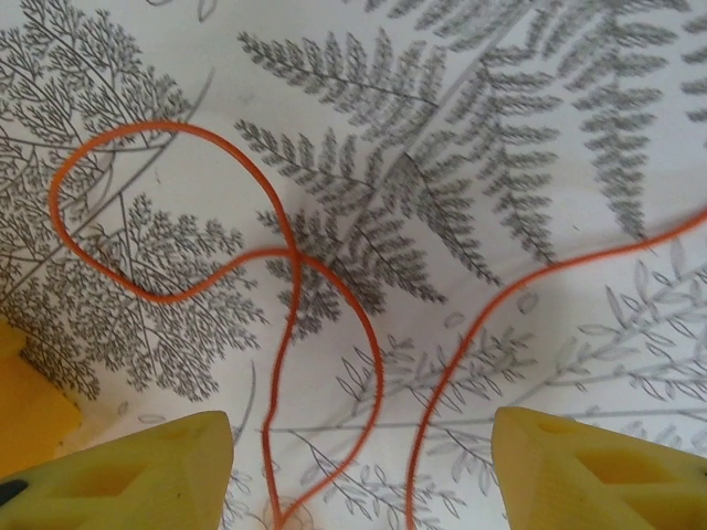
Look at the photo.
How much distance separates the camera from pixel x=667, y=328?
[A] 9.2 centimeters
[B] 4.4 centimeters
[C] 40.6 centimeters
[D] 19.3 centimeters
[A]
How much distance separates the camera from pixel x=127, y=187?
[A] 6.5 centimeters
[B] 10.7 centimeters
[B]
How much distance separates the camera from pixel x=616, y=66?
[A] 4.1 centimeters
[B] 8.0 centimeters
[B]
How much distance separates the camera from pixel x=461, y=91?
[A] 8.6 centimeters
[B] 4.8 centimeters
[A]
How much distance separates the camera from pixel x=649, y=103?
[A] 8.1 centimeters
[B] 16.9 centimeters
[A]
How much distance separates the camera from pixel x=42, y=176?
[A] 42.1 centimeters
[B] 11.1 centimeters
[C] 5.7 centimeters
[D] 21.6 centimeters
[B]
